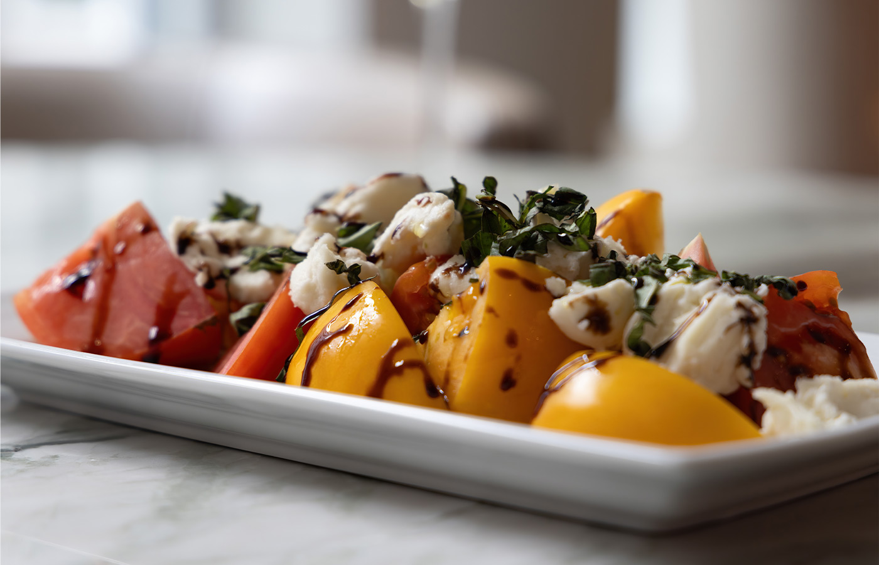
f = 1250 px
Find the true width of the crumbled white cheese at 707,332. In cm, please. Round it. Just about 4 cm.
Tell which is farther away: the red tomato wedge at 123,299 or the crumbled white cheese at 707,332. It's the red tomato wedge.
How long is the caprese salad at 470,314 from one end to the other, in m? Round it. It's 0.26 m long.
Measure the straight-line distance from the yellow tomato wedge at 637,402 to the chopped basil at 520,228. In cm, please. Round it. It comes to 9 cm.
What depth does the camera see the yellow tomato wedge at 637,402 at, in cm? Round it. Close to 31 cm.
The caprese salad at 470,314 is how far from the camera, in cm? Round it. Estimated at 36 cm.
